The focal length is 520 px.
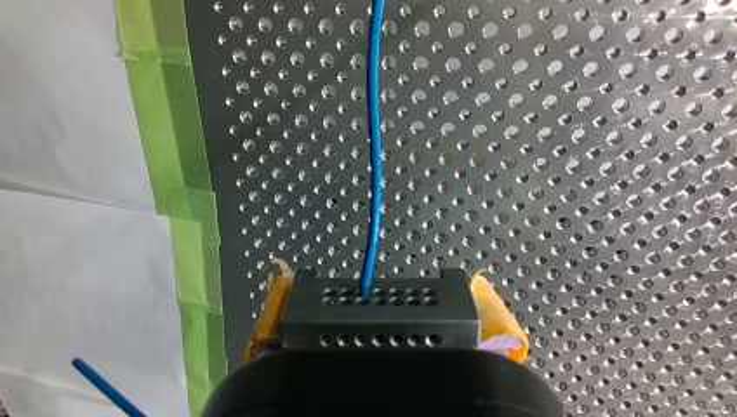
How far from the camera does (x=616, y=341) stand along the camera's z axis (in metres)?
0.384

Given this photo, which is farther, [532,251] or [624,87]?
[532,251]

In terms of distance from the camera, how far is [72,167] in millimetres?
415

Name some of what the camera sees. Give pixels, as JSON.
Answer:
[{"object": "black connector", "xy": [379, 315]}, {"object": "blue cable", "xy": [374, 157]}]

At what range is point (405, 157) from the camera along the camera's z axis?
13.90 inches

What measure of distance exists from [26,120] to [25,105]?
1.3 cm

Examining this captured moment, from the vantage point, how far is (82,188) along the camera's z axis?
0.421 m

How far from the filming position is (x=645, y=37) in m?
0.294

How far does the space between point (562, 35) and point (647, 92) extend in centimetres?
6.1

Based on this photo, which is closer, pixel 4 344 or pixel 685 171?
pixel 685 171

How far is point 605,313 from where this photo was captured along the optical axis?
376 millimetres

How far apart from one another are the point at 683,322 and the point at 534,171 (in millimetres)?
154

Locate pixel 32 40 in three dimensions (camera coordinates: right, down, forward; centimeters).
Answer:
(-24.0, -12.9, 37.1)

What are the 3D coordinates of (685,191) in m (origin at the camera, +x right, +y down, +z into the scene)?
(0.196, -0.019, 0.327)

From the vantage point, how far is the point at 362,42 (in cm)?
32.6

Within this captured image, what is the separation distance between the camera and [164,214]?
41.4 cm

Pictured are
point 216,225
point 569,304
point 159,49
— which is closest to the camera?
point 159,49

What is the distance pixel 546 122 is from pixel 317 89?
0.148 metres
